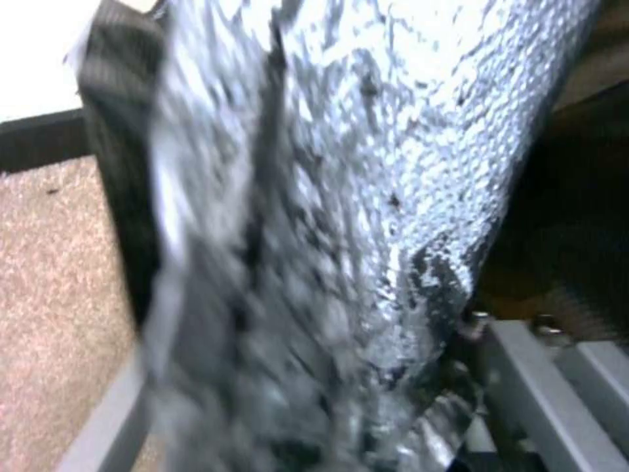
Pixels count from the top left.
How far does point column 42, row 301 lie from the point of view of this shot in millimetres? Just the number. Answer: 311
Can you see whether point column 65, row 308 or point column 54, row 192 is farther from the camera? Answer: point column 54, row 192
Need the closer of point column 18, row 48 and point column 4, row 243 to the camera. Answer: point column 18, row 48
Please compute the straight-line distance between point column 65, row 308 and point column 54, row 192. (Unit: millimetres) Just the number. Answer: 119
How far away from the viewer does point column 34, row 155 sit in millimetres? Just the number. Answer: 360
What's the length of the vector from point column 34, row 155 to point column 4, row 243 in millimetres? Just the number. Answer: 81
